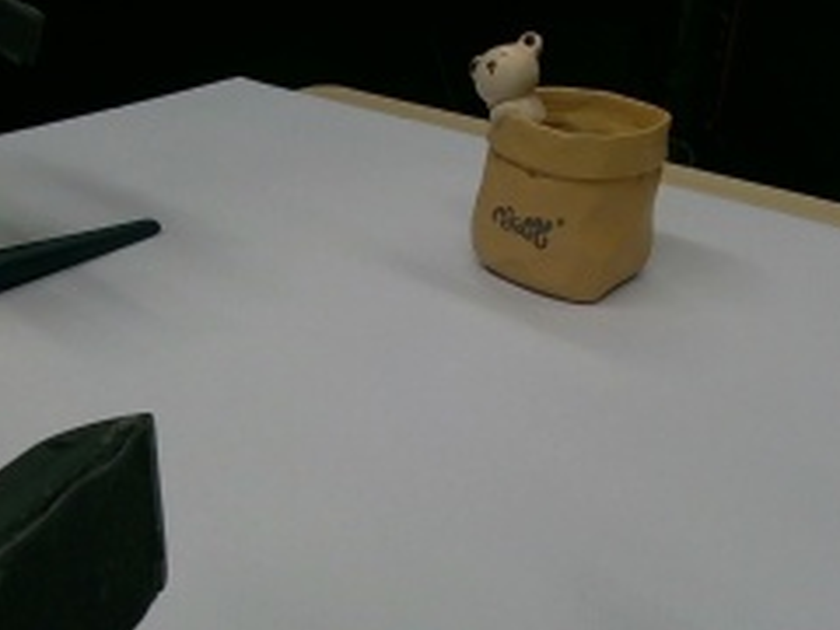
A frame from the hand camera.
* **the tan pot_width:** 76 mm
* **camera-to-tan pot distance:** 315 mm
